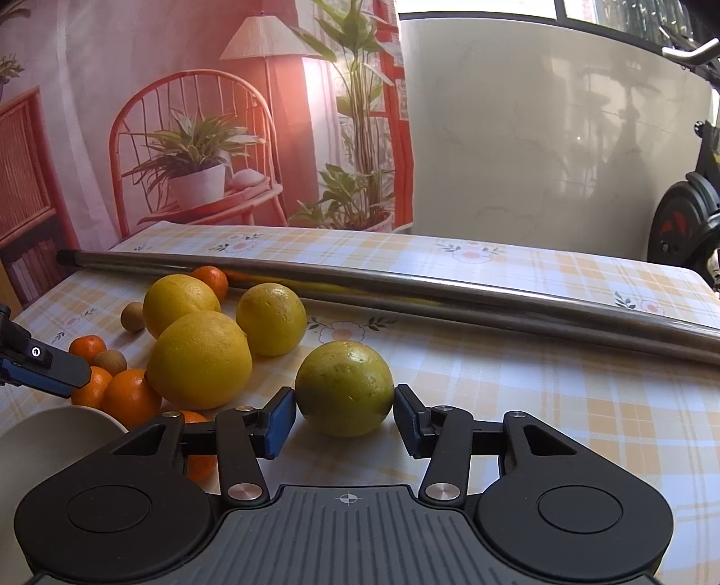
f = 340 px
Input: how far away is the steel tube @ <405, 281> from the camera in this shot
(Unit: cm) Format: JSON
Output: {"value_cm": 22.4}
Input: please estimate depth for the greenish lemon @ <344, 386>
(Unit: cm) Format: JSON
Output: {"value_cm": 12.4}
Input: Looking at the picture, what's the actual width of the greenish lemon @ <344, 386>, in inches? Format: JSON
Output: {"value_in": 1.6}
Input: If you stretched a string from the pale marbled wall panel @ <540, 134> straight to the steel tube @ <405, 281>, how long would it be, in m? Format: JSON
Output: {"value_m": 1.136}
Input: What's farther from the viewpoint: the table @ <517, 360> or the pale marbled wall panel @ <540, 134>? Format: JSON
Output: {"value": "pale marbled wall panel"}
